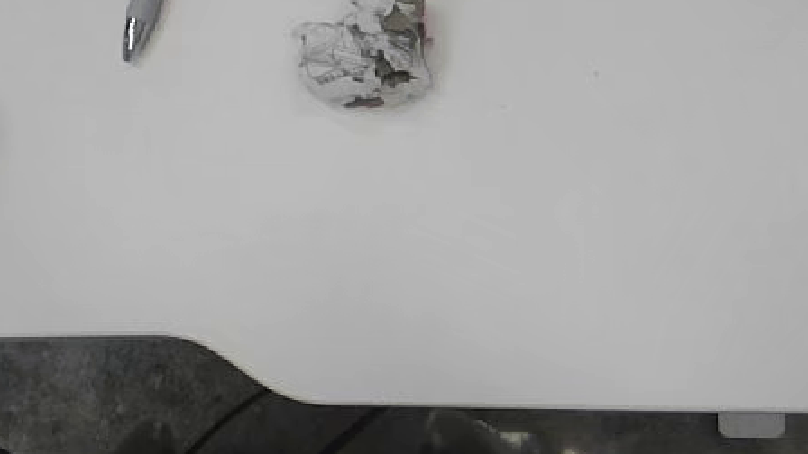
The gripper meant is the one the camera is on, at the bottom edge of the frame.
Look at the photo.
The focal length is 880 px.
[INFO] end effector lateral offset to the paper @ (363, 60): 0.03 m right
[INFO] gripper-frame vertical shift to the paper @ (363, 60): 0.01 m up
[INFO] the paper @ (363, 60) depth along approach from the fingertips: 0.20 m
